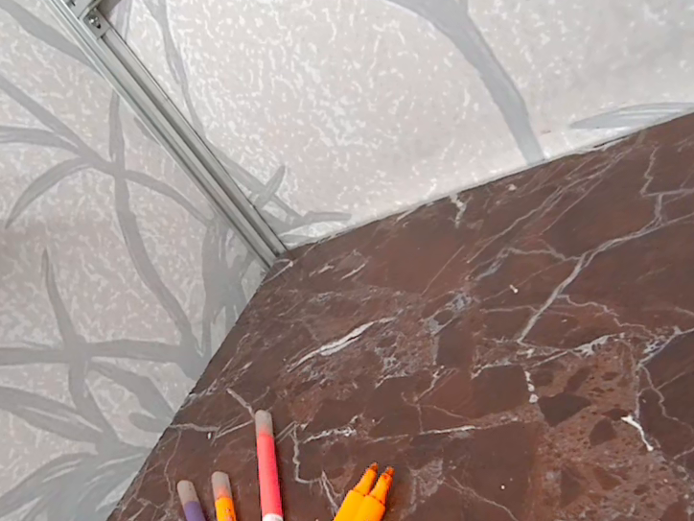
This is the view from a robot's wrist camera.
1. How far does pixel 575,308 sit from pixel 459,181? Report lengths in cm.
Around 28.5 cm
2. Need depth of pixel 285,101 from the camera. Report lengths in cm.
Around 76.0 cm
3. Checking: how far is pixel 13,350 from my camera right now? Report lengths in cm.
Around 65.9 cm
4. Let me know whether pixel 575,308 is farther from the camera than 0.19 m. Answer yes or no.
Yes
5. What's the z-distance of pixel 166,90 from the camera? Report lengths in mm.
Around 824 mm
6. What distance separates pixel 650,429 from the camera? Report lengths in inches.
Around 14.2 in
